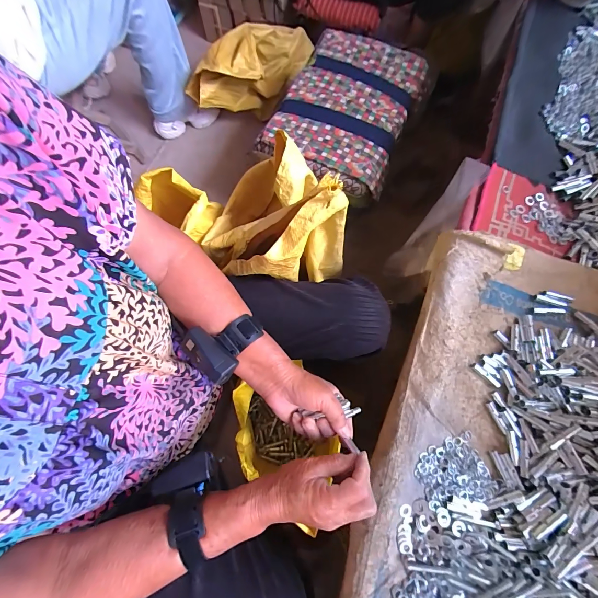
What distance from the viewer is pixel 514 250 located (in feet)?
1.461

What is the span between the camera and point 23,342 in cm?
21.2

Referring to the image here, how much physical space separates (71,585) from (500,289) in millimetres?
599

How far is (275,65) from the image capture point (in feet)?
3.461

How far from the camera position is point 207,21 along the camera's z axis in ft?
4.159

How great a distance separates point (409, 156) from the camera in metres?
1.062

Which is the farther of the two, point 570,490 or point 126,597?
point 570,490

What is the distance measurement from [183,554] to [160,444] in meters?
0.121

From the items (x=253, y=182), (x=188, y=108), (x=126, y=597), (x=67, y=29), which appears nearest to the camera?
(x=126, y=597)

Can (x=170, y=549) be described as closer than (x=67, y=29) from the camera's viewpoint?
Yes

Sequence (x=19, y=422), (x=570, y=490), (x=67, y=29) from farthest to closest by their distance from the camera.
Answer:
(x=67, y=29)
(x=570, y=490)
(x=19, y=422)

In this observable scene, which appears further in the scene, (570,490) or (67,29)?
(67,29)

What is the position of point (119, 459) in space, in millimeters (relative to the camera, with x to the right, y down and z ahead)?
(-177, 158, 299)

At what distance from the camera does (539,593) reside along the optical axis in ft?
1.074

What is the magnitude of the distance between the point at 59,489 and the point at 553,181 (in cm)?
75.1

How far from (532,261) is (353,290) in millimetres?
279

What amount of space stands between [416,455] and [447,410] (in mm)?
73

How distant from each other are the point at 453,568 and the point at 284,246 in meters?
0.442

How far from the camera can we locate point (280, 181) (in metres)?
0.518

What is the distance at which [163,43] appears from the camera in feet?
2.968

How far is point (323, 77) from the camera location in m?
0.792

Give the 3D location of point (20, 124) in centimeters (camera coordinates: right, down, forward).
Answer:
(-16.5, -10.3, 18.6)

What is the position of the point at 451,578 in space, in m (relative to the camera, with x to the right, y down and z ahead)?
(0.177, 0.323, 0.341)
